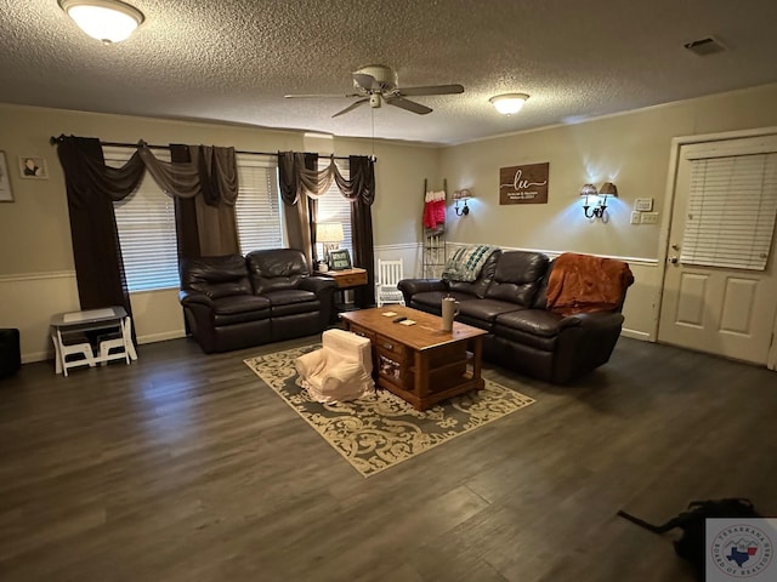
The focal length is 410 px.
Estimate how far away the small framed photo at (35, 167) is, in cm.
396.9
